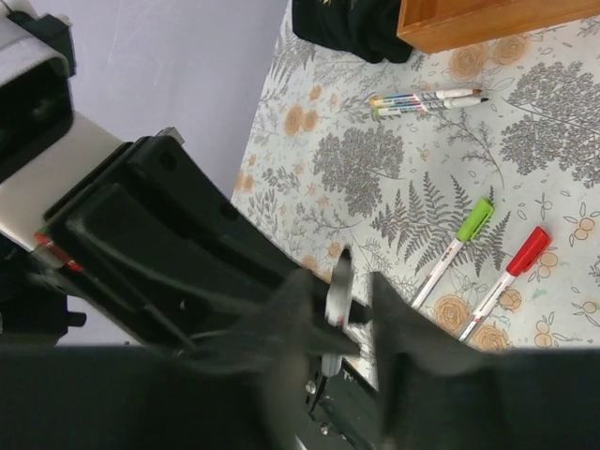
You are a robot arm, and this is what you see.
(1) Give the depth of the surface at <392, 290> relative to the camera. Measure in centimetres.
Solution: around 11.6cm
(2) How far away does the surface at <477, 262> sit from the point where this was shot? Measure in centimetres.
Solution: around 33.6cm
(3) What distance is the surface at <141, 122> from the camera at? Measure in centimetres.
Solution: around 65.3cm
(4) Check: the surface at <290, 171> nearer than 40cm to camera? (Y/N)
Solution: N
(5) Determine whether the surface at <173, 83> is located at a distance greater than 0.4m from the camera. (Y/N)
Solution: Y
